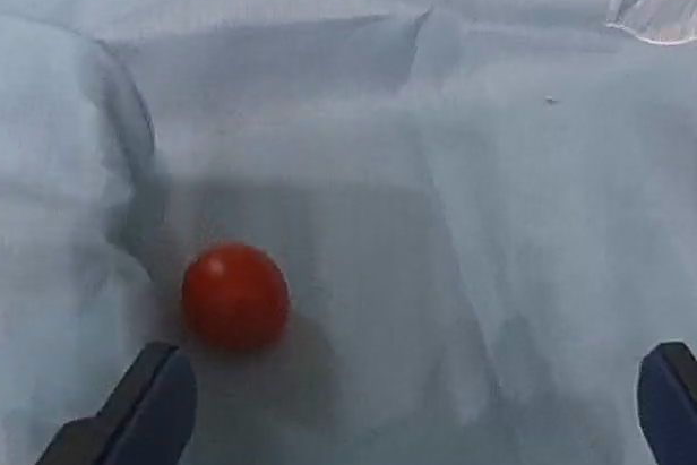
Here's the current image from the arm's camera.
(1) How wide does the red tomato at (233, 291) measure? Measure in mm. Digits only.
Solution: 27
(2) The red tomato at (233, 291) — depth? Measure in mm. Digits only.
Solution: 161
